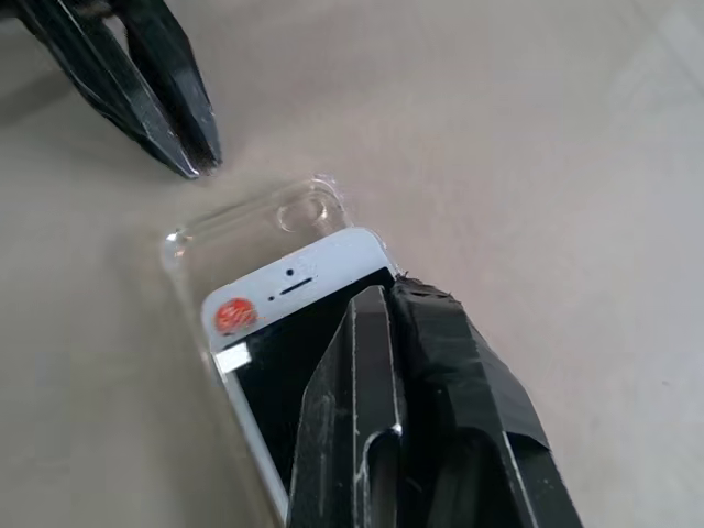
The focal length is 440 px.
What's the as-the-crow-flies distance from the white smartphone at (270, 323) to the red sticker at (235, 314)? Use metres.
0.010 m
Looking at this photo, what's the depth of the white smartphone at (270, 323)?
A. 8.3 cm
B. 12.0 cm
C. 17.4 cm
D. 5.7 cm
B
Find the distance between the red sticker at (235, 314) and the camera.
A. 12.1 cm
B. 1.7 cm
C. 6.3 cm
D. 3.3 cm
A
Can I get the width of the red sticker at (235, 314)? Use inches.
0.5 in
